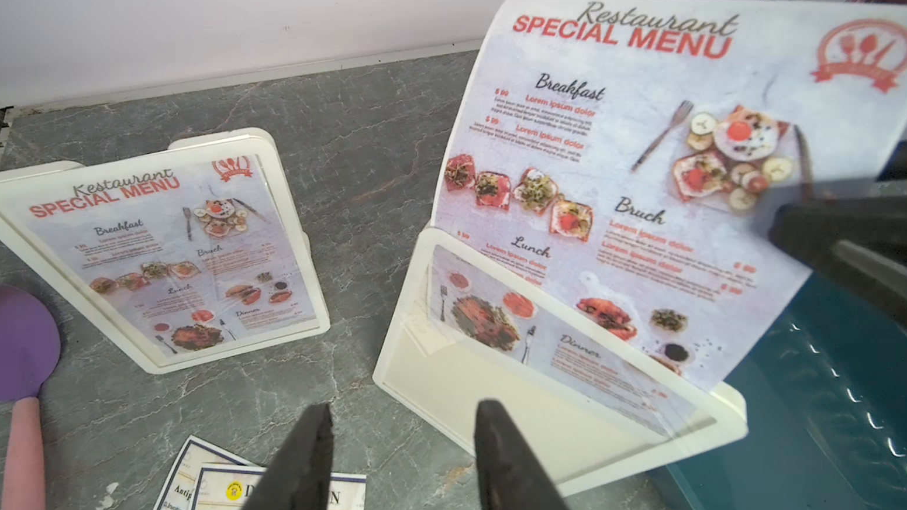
what's the side-to-side gap from the fingers to the framed SPECIAL MENU sheet near (166, 238)
(Unit: millimetres)
152 mm to the left

How far ahead of your fingertips is the white menu holder near (439, 372), counting only the way the gripper faces? (Unit: millimetres)
142 mm

Give the lateral move that would center the gripper on the white menu holder near (439, 372). (Unit: millimetres)
32 mm to the right

find the forward offset of the framed SPECIAL MENU sheet near (166, 238) from the fingertips along the approach axis
(Unit: millimetres)
161 mm

